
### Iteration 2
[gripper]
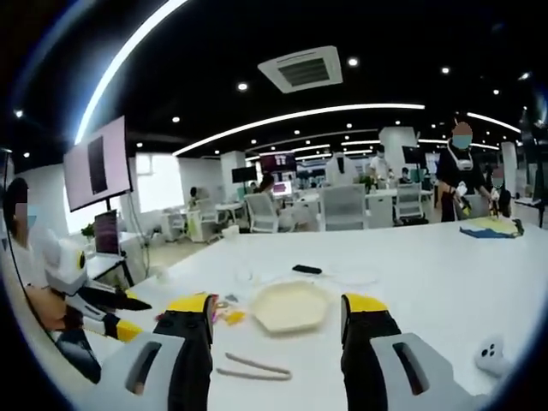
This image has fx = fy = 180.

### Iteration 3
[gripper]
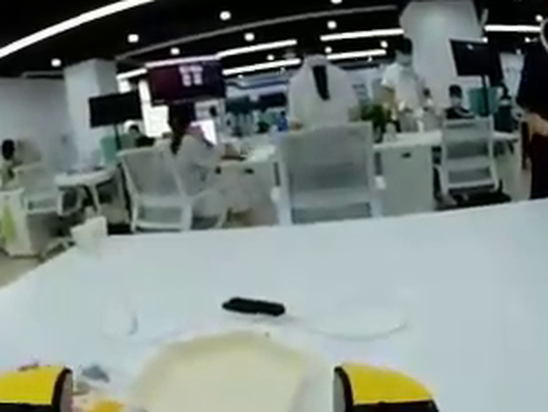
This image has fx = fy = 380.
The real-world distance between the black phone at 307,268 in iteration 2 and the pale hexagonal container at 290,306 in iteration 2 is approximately 0.207 m.
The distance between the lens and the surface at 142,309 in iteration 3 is 0.694 m.
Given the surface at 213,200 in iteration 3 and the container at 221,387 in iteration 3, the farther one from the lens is the surface at 213,200 in iteration 3.
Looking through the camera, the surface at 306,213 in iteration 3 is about 1.845 m away.
